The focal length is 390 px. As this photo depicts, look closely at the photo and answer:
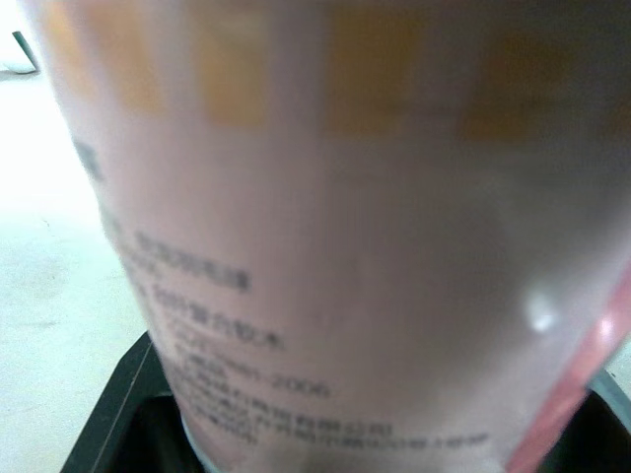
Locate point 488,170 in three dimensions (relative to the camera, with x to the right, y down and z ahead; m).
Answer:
(0.021, -0.008, 0.047)

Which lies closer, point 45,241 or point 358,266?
point 358,266

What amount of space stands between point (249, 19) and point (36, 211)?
181 millimetres

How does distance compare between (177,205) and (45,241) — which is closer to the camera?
(177,205)

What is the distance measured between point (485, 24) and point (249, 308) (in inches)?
1.88

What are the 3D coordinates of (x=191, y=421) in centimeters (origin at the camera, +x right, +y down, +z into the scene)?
(-2.1, 3.1, 6.5)

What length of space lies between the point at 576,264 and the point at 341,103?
0.040 metres

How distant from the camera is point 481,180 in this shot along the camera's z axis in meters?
0.048

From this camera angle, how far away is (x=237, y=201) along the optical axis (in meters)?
0.055

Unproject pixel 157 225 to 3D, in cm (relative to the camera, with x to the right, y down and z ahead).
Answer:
(-2.6, -0.2, 6.4)

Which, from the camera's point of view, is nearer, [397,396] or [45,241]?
[397,396]

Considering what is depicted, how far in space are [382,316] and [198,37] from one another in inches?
1.75

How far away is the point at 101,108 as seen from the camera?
64 mm

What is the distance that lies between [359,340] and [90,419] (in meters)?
0.041

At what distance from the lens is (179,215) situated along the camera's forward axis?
0.199ft

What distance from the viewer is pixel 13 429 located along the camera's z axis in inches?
4.13

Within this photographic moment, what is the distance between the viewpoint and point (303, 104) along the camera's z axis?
0.047 metres

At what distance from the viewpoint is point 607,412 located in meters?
0.055

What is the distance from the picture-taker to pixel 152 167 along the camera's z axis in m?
0.061

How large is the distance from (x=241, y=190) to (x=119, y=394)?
3.5 centimetres

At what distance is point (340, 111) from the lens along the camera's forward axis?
0.152 feet
